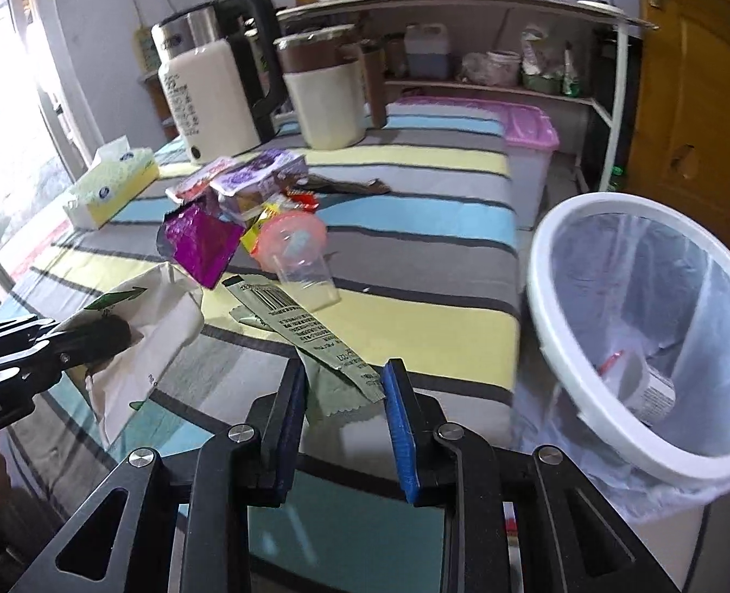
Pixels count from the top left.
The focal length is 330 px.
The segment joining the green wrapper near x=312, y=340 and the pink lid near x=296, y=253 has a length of 3.1 inches.
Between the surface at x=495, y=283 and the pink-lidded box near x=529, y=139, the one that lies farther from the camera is the pink-lidded box near x=529, y=139.
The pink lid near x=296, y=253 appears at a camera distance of 7.6 inches.
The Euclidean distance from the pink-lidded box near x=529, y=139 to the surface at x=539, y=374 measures 31.9 inches.
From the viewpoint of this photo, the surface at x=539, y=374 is 6.4 inches away.
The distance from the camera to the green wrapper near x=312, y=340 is 5.0 inches.
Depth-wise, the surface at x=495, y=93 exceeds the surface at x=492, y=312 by 31.4 inches.
